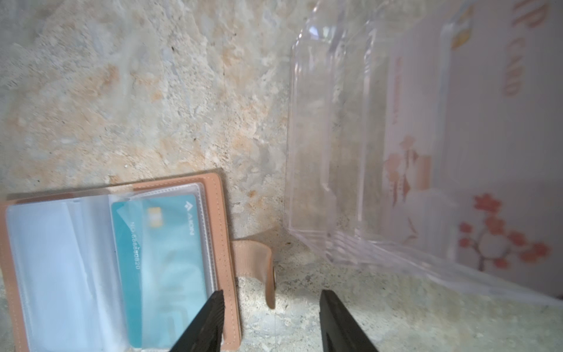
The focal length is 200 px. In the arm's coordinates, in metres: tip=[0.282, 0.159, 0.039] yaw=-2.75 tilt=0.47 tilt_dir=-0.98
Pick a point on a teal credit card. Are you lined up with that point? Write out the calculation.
Teal credit card: at (155, 224)
Spot straight below the gripper: (278, 272)
Offset right in the picture ≈ -0.082 m
Offset up in the picture ≈ 0.027 m
Picture right, in the arm's axes = (cos(yaw), sin(yaw)) = (cos(-2.75), sin(-2.75)) = (-0.924, -0.382)
Picture up, in the arm's axes = (-sin(yaw), cos(yaw)) = (0.382, -0.924)
Move = offset right × picture right + offset up × picture up = -0.082 × (-0.924, -0.382) + 0.027 × (0.382, -0.924) = (0.086, 0.006) m
Goal = tip + move = (0.282, 0.159) + (0.086, 0.006) = (0.368, 0.165) m
Distance to move = √(0.086² + 0.006²) = 0.086 m
Lined up (within 0.02 m)? 0.086 ≥ 0.02, so no
